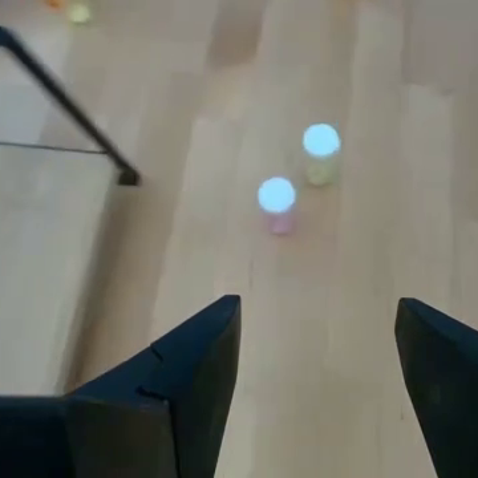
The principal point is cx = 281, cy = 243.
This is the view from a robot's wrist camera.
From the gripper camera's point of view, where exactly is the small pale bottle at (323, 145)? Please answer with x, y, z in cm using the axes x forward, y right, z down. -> 31.7, 3.1, -7.2
